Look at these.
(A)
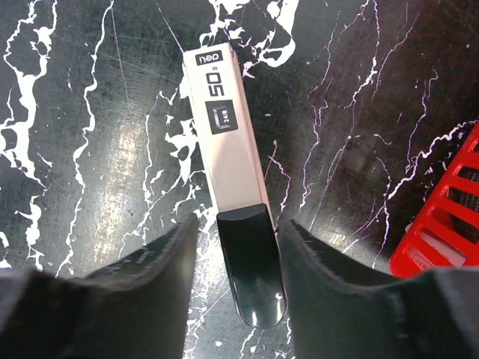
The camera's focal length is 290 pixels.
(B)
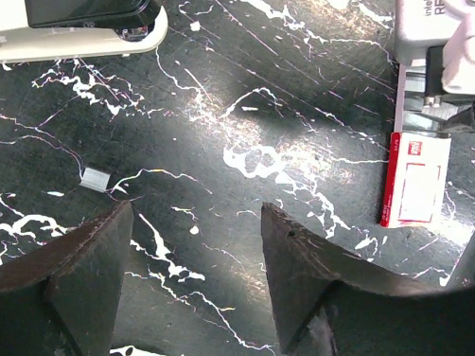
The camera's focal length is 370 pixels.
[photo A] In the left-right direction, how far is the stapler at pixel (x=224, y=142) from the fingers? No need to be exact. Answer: Just about 7 millimetres left.
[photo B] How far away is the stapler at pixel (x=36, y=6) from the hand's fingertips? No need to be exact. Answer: approx 130 millimetres
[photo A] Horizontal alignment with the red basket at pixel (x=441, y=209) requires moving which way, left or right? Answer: For the red basket at pixel (x=441, y=209), it's right.
